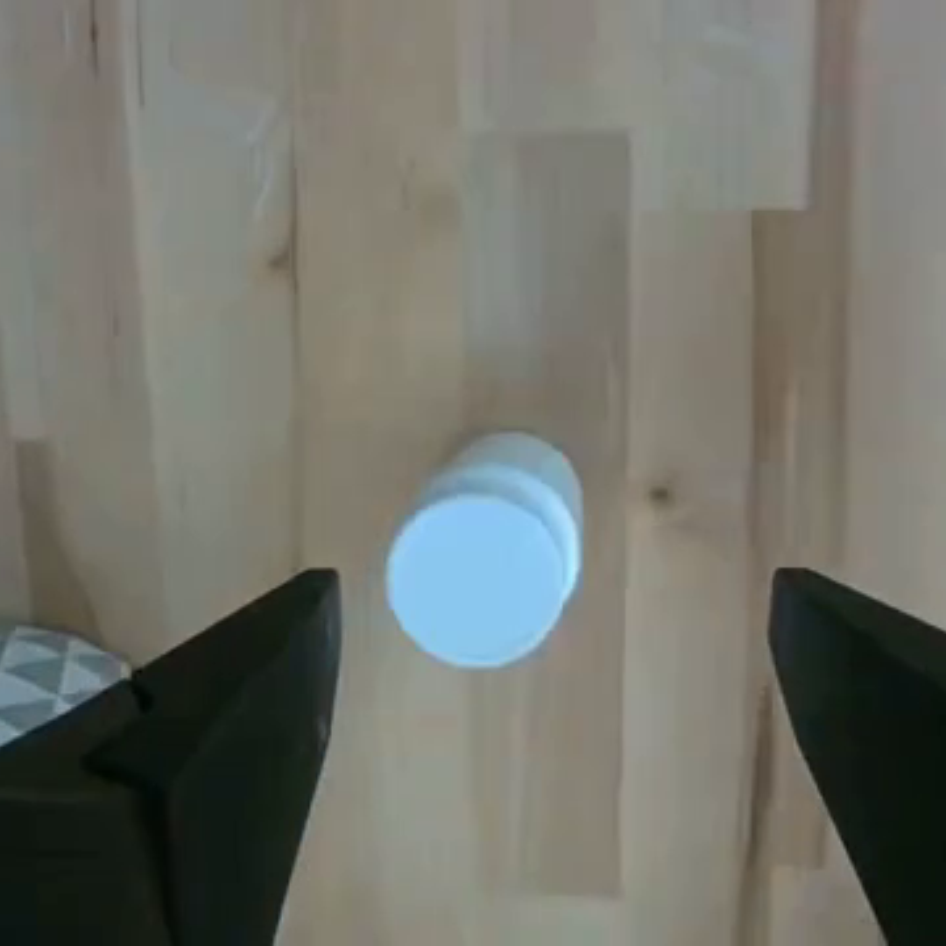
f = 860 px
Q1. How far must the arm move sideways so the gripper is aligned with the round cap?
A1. It comes to 0.5 inches to the left.

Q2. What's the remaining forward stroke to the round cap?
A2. That'd be 2.1 inches.

